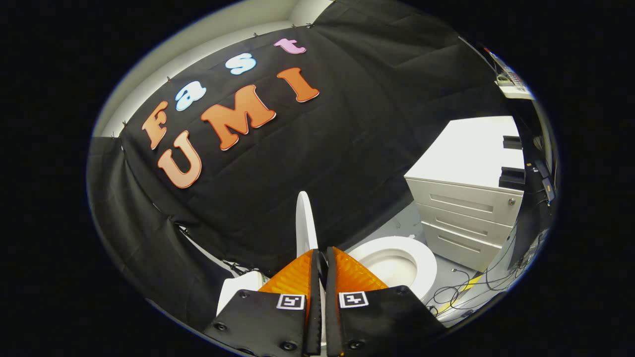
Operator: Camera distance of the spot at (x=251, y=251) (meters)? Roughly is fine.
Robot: about 1.18 m
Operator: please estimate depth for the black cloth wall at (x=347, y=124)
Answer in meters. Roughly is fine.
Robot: about 1.10 m
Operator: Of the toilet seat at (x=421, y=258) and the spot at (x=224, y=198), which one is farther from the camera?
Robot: the spot at (x=224, y=198)
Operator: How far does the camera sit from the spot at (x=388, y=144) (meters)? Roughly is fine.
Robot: about 1.23 m
